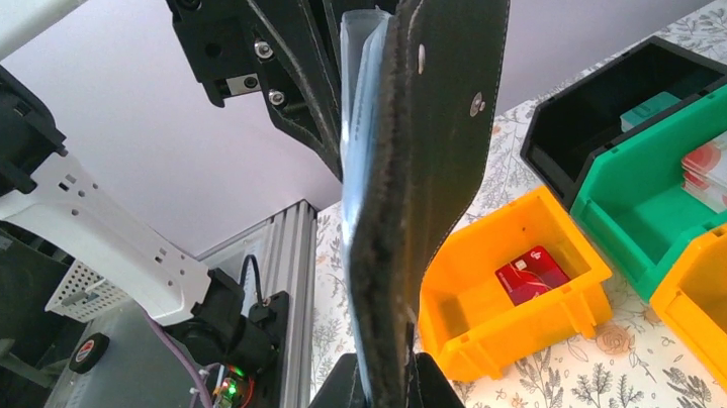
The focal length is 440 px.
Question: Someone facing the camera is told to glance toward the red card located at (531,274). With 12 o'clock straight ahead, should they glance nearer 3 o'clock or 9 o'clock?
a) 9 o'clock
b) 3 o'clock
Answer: a)

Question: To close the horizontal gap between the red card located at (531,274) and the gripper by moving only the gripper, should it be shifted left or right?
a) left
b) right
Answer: b)

